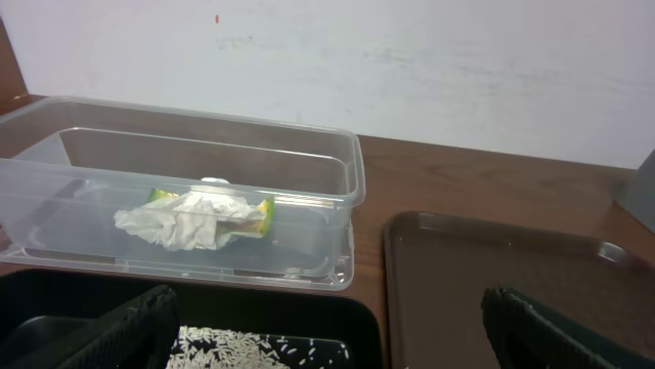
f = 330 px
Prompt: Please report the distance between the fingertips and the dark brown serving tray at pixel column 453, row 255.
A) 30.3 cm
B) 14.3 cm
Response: A

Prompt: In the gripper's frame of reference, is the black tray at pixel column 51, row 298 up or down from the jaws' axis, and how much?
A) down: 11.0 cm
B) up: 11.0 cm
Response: A

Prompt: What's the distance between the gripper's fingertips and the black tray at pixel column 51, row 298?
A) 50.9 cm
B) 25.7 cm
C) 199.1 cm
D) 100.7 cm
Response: B

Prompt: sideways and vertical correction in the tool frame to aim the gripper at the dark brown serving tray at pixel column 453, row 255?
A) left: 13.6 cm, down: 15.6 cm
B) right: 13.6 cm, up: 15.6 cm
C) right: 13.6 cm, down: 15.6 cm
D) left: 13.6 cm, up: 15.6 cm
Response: C

